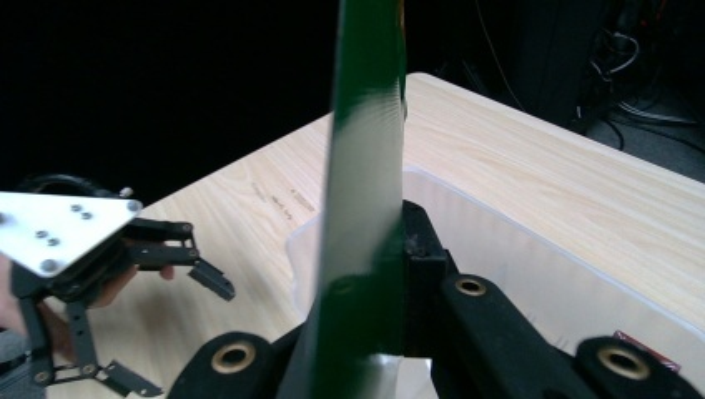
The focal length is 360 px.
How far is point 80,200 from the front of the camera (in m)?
0.21

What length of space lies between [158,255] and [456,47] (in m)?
1.35

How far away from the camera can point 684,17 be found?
130.4 cm

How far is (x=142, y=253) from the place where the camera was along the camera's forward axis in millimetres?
268

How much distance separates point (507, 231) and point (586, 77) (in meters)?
1.26

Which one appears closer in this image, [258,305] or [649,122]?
[258,305]

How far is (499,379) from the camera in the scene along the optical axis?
0.05 meters

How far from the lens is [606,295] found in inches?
8.33

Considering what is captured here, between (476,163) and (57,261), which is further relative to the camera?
(476,163)

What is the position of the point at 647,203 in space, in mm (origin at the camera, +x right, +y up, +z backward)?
(289, -4, -351)

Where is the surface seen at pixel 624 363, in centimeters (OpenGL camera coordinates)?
(4.2, -2.5, -5.5)

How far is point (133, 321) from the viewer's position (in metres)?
0.35

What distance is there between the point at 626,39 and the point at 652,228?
1.32 metres

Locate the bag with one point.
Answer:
[364,183]

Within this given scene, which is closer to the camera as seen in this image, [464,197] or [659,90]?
[464,197]

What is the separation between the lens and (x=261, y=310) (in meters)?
0.33

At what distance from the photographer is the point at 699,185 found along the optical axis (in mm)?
357

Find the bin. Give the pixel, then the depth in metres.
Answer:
[516, 258], 0.257 metres

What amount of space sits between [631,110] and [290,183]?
1586mm
